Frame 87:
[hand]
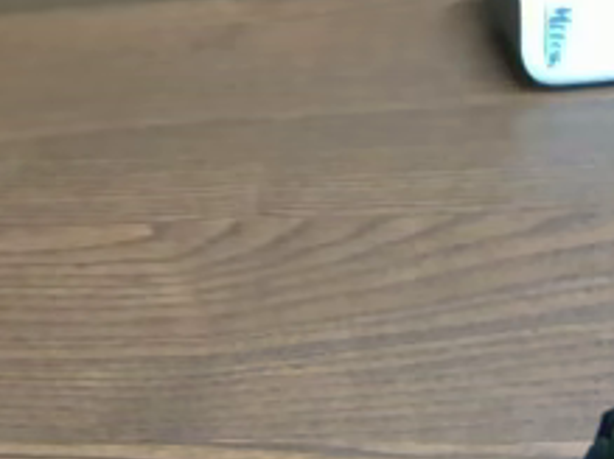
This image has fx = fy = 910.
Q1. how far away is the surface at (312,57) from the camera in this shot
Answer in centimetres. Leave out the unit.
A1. 53.2

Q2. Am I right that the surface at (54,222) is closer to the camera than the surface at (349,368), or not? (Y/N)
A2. N

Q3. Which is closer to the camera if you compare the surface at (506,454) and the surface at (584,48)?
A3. surface at (506,454)

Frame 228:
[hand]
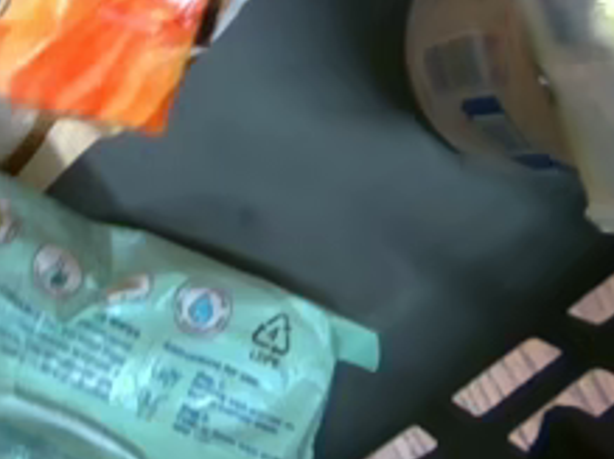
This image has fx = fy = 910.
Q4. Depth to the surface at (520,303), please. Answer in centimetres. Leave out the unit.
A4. 25.4

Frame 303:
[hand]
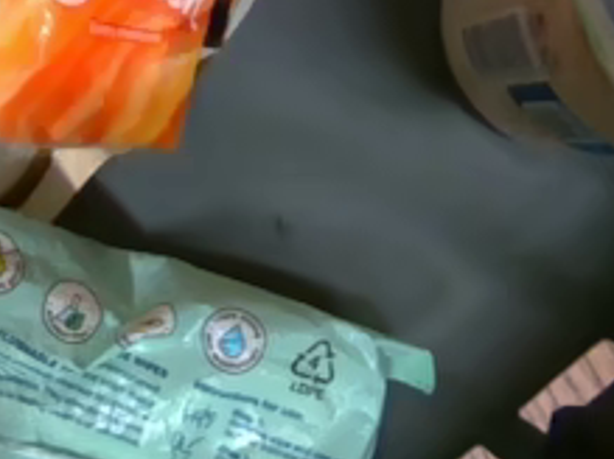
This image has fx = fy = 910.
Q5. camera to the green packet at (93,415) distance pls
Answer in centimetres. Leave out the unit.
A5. 17.9

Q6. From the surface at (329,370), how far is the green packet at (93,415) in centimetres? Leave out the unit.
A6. 4.7

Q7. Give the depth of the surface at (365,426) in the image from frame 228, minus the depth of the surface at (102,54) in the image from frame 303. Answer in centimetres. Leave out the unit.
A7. 8.1

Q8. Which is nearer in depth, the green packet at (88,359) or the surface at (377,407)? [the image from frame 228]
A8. green packet at (88,359)

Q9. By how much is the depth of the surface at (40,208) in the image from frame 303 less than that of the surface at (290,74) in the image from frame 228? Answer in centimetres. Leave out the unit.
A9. 4.0

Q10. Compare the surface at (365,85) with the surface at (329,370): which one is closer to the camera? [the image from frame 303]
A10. surface at (329,370)

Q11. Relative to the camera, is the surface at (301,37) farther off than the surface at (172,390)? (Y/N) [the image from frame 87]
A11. Y

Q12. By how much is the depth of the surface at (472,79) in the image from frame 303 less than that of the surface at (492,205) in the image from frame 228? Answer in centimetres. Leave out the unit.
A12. 4.7

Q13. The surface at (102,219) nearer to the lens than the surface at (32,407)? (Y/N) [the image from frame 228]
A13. N

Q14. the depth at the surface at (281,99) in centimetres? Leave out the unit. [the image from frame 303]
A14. 21.4

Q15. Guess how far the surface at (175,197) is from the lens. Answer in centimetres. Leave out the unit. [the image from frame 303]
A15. 21.0

